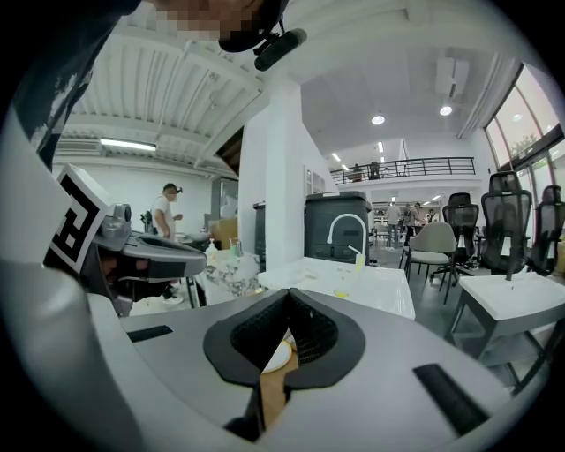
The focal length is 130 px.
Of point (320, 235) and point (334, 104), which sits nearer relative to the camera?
point (320, 235)

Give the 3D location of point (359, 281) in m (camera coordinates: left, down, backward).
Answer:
(-0.356, 0.280, -0.597)

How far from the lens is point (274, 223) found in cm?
95.0

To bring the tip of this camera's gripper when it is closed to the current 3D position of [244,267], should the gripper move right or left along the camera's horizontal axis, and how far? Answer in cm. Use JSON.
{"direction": "left", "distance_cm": 33.6}

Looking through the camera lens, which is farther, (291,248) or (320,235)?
(320,235)

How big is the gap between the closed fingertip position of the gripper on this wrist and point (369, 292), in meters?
0.545

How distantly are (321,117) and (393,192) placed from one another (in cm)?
422.0

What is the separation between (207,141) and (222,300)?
110.38 inches

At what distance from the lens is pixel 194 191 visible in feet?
10.649

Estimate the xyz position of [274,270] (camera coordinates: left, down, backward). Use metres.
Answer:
(0.087, 0.265, -0.759)

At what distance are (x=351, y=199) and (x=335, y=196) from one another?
13.1 cm

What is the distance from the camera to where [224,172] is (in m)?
3.365

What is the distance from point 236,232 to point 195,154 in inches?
99.77

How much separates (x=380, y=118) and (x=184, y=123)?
5.924m

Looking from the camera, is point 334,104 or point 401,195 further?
point 401,195

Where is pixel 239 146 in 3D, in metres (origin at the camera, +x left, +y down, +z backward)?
(0.966, -1.563, -2.296)

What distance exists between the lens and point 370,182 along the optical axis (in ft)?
16.436

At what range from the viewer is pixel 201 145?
2.107 metres

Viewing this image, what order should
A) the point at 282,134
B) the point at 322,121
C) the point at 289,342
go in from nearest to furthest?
the point at 289,342 < the point at 282,134 < the point at 322,121

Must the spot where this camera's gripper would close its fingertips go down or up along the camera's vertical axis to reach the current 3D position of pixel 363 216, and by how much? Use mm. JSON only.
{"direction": "up", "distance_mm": 122}

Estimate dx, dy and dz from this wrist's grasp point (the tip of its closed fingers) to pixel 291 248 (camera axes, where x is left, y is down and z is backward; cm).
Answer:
(-2.8, 11.1, -84.0)

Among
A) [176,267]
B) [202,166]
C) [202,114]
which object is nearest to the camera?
[176,267]

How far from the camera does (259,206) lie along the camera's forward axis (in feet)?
4.843

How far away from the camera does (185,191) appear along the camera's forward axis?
3053 millimetres

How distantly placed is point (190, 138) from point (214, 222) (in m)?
1.797

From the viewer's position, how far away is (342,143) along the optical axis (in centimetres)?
531.0

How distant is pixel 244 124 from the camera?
1663mm
